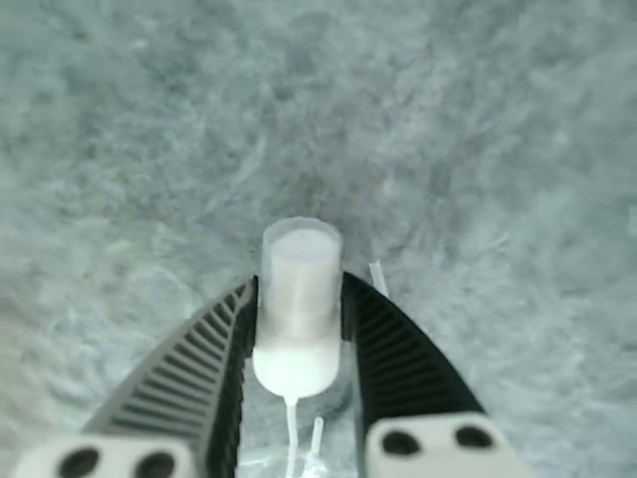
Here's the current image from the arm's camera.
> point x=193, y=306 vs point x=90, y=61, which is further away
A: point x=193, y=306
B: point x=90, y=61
A
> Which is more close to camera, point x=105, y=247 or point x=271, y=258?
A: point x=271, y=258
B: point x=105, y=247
A
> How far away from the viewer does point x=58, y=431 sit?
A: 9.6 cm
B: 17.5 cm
B
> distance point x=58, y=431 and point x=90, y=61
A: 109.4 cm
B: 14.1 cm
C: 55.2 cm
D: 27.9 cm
B
